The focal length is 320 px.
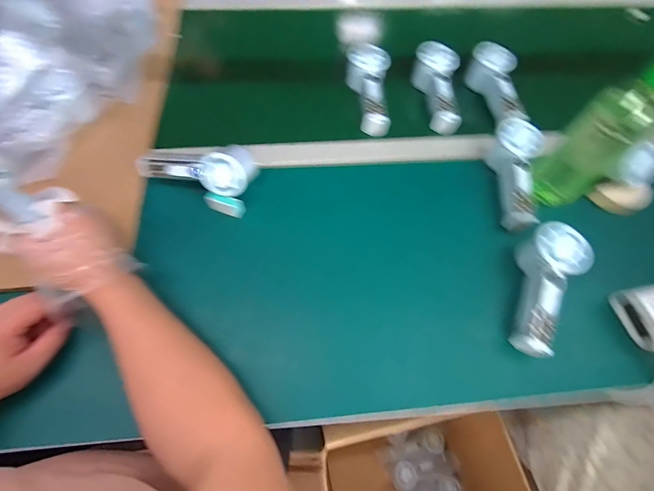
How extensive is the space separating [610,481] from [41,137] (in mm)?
953

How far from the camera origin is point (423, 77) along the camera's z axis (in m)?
0.560

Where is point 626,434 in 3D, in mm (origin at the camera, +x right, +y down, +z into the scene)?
(435, 274, 472)

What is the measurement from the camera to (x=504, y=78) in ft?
1.790

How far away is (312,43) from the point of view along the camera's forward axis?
0.792 metres

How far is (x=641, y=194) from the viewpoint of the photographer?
1.496 ft

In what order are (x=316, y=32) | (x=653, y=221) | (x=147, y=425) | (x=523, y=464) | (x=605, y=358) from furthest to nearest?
(x=316, y=32), (x=523, y=464), (x=653, y=221), (x=605, y=358), (x=147, y=425)

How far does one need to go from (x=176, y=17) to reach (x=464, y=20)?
652mm

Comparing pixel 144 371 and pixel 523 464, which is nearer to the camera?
pixel 144 371

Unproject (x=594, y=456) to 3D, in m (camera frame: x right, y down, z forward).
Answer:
(0.391, 0.308, 0.475)

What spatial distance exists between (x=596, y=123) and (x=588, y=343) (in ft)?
0.890

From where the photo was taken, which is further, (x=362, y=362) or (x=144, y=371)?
(x=362, y=362)

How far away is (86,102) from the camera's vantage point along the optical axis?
47.3cm

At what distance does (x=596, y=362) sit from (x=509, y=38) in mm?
731

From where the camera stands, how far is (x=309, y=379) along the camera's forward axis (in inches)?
24.80

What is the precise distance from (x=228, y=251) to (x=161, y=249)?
0.359ft

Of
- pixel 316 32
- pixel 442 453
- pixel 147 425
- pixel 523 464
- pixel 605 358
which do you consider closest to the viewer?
pixel 147 425

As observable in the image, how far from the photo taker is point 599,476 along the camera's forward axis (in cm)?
47.2

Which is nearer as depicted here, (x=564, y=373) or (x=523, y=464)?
(x=564, y=373)

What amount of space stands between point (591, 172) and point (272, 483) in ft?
1.674

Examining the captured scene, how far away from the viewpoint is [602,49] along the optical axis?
70.1 centimetres

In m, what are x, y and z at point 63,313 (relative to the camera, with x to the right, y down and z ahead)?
(-0.299, 0.078, 0.370)

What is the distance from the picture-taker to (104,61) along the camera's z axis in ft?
1.665
